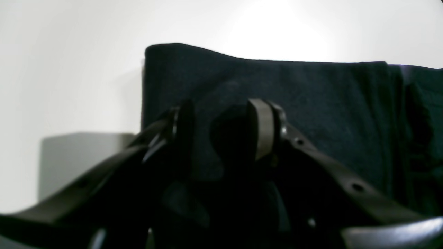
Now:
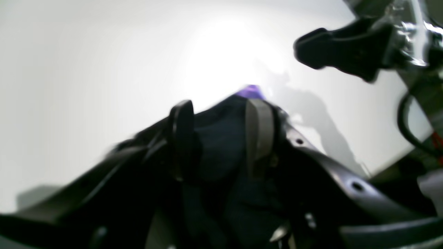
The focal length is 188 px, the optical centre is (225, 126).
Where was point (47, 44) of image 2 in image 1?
out of view
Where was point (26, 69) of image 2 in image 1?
out of view
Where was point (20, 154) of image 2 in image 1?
out of view
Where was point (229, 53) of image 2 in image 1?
out of view
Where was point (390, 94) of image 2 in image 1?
out of view
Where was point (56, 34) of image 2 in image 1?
out of view
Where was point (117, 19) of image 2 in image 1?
out of view
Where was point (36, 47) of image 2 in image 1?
out of view
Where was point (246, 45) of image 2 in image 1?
out of view
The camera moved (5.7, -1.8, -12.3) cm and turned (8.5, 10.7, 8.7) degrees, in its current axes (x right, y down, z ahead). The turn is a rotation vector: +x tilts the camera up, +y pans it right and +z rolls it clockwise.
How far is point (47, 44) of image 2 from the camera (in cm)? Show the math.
Match in image 1: out of view, so can't triangulate
Estimated depth ≈ 22.2 cm
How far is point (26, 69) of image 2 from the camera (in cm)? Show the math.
Match in image 1: out of view, so can't triangulate
Estimated depth ≈ 20.1 cm
